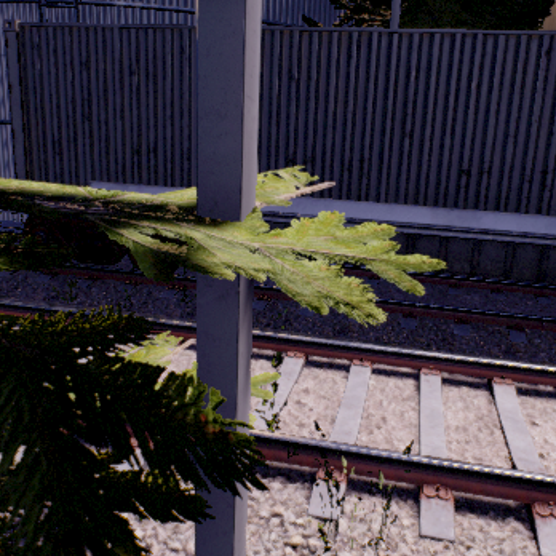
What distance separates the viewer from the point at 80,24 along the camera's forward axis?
26.2ft

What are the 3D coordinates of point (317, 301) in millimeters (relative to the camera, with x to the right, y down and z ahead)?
(117, 63, 1450)

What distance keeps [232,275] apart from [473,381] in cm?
496

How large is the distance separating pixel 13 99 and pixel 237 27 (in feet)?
26.9

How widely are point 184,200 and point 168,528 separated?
2489 mm

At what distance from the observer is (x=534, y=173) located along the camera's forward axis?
22.0 feet

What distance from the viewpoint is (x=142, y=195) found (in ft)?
6.54

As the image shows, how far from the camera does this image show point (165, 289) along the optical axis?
862 centimetres

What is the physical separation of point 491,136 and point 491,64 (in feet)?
3.10

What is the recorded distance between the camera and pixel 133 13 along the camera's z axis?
43.9 ft

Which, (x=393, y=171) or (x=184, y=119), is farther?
(x=184, y=119)

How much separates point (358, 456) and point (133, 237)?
2.96m

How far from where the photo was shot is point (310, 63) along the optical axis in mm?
7168

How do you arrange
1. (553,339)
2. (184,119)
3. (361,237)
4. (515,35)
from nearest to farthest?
1. (361,237)
2. (515,35)
3. (553,339)
4. (184,119)

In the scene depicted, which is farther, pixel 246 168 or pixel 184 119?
pixel 184 119

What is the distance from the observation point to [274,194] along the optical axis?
7.10ft

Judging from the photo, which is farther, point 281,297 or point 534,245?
point 281,297

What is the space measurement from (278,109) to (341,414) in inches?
183

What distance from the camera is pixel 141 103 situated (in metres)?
8.05

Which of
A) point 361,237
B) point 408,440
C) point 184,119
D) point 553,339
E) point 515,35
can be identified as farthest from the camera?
point 184,119

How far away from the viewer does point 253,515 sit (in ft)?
11.9

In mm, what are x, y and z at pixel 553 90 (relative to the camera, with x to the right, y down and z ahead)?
(3673, -2501, 6412)

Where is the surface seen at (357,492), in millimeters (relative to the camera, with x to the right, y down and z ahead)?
(602, 1586, 3811)
